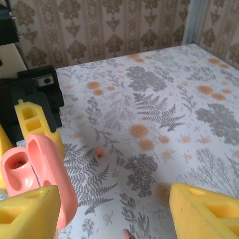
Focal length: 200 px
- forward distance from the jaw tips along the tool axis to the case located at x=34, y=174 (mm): 30
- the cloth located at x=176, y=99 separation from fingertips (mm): 437
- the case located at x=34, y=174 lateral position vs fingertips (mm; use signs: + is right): -52
